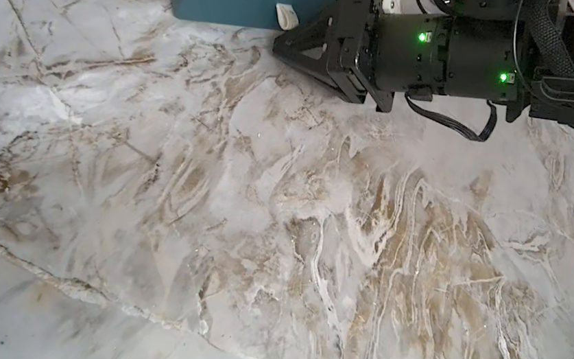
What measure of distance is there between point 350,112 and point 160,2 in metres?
0.197

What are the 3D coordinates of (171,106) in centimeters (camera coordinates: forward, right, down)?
(35.3, -8.8, -5.2)

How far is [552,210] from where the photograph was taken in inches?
22.82

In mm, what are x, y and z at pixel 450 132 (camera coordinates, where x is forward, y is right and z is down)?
(521, 188, -50)

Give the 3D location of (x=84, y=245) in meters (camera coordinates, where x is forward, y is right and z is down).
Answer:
(0.291, -0.125, 0.038)

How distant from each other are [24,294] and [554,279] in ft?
1.754

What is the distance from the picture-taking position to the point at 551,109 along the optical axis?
0.952 feet

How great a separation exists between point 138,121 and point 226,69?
0.092 m

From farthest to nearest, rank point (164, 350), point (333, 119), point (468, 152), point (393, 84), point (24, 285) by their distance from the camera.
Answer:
point (468, 152) → point (333, 119) → point (393, 84) → point (164, 350) → point (24, 285)

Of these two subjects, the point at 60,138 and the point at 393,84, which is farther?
the point at 393,84

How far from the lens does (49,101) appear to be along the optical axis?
0.308 m

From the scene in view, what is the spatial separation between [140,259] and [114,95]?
0.368 feet

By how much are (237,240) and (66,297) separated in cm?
11.7

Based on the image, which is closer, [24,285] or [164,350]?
[24,285]

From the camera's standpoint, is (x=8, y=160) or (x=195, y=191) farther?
(x=195, y=191)

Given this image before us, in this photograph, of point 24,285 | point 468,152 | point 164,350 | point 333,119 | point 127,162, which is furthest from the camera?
point 468,152

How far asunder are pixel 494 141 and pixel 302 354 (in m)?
0.370

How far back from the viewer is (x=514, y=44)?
289 millimetres

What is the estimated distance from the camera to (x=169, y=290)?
30.9 cm

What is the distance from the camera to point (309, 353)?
34.5 cm

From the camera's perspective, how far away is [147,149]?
332 millimetres

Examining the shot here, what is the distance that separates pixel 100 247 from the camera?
0.296 metres

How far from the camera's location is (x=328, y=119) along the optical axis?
0.431 meters
